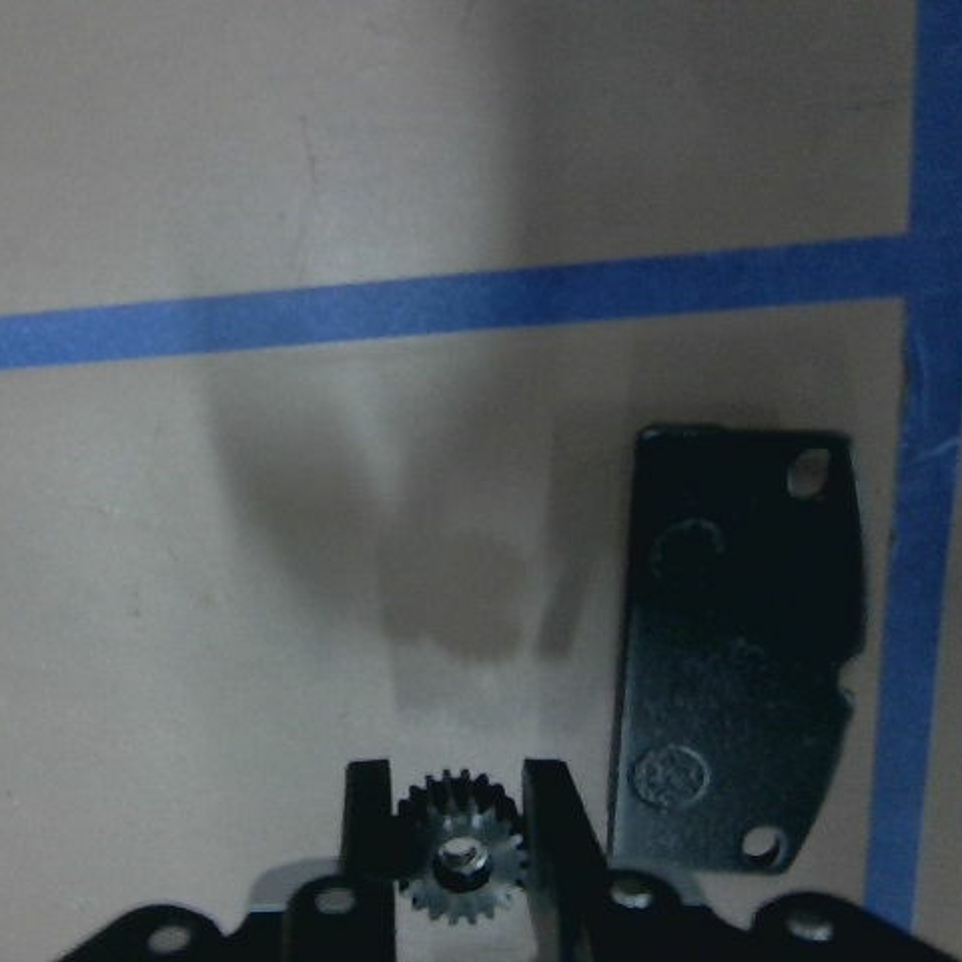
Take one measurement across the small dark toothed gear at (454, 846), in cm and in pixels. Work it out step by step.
Physical size ≈ 1.7 cm
Opposite edges: (418, 847), (522, 845)
Size in the image = sqrt((522 - 418)^2 + (847 - 845)^2) = 104 px
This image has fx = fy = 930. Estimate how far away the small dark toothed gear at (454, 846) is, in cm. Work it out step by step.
Depth = focal length * physical size / size in the image = 930 * 1.7 / 104 = 15.2 cm
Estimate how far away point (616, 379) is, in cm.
16.2
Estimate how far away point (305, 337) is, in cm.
16.4
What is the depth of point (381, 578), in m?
0.178
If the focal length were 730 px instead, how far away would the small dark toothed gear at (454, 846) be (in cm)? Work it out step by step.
Depth = focal length * physical size / size in the image = 730 * 1.7 / 104 = 11.9 cm
